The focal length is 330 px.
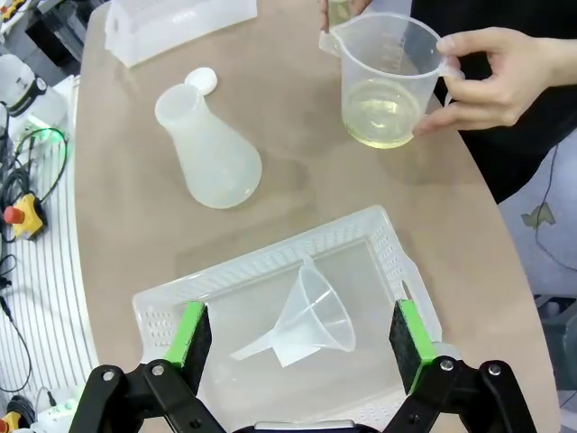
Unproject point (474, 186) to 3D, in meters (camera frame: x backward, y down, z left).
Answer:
(-0.398, -0.048, -0.251)

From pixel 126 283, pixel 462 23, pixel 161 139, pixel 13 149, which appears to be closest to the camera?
pixel 462 23

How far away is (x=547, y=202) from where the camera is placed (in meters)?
1.20

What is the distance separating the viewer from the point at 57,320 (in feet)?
1.80

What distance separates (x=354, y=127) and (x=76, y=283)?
1.983ft

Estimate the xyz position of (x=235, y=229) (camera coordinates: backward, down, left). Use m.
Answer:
(-0.414, 0.010, 0.070)

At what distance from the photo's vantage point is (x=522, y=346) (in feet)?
1.09

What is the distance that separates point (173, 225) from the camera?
0.42 meters

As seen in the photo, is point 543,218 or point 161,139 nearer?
point 161,139

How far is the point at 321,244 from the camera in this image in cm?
36.2

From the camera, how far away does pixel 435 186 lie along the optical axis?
1.323ft

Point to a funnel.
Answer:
(311, 316)

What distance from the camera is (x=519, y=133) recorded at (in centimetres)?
37.9

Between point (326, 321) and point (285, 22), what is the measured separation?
0.50 m

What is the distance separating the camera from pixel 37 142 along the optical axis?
0.66 metres

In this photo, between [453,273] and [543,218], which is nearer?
[453,273]

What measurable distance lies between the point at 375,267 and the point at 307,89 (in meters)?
0.28

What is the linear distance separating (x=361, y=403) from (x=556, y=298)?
3.678ft
